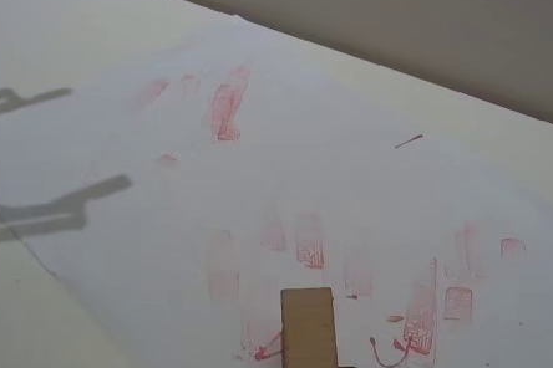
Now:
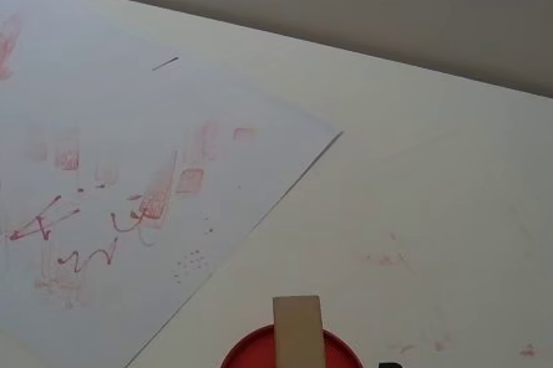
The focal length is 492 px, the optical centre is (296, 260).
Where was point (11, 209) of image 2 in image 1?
[251, 314]
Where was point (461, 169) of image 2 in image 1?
out of view
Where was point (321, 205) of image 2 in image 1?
out of view
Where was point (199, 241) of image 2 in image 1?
out of view
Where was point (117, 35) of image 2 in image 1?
[352, 100]
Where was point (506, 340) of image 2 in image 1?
out of view
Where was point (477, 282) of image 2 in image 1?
out of view
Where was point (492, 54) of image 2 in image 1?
out of view
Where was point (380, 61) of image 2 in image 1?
out of view
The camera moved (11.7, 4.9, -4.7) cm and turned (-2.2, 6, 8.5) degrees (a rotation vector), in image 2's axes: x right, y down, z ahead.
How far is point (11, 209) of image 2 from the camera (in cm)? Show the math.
In image 1: (251, 314)
Lens distortion: small
Corrected for the turn = (251, 314) rotated by (2.2, -6, -8.5) degrees = (206, 306)
Shift in x = 206 − 11 = 195 px
Pixels from centre = 206 − 296 = -90 px
Depth = (focal length × move right − pixels from centre × move ahead) ÷ shift = (492 × 11.7 − (-90) × (-4.7)) ÷ 195 = (5756.4 − 423) ÷ 195 = 5333.4 ÷ 195 = 27.4 cm
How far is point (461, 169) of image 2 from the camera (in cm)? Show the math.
In image 1: out of view, so can't triangulate
Estimated depth ≈ 30.8 cm
